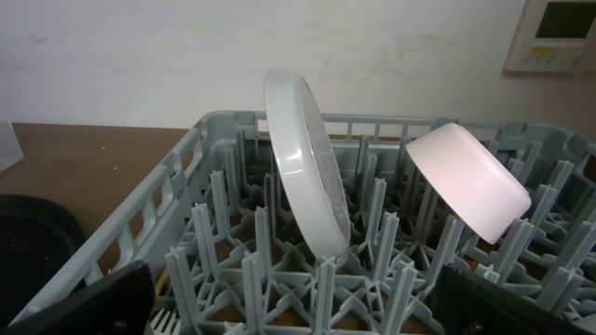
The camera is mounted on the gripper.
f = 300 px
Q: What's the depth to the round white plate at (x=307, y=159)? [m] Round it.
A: around 0.21 m
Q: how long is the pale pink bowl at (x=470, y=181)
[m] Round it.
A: around 0.10 m
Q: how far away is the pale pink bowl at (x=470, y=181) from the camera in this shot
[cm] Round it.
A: around 24 cm
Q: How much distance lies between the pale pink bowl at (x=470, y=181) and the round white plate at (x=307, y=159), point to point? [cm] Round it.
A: around 14 cm
